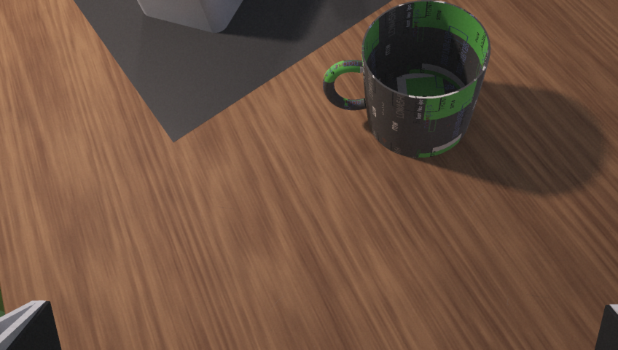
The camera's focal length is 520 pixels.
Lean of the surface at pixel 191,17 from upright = 0°
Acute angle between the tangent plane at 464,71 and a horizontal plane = 88°
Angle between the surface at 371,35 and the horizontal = 89°
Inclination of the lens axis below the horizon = 62°
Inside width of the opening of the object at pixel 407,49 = 9.5 cm
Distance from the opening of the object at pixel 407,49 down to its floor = 9.1 cm
